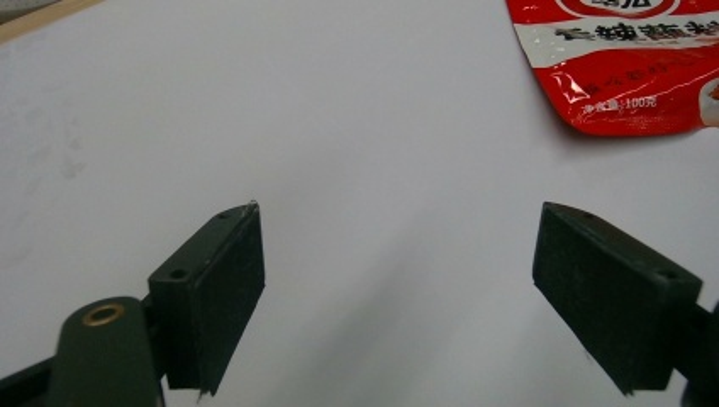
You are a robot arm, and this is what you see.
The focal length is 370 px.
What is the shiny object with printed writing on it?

It is a red and white food packet, seen only in part.

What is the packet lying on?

The packet is lying on a plain white surface.

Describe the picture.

Two dark gripper fingers are held open above a mostly bare white surface, with part of a red and white packet at the top right.

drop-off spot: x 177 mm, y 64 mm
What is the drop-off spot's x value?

The drop-off spot's x value is 177 mm.

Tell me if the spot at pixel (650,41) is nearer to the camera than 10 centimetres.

no

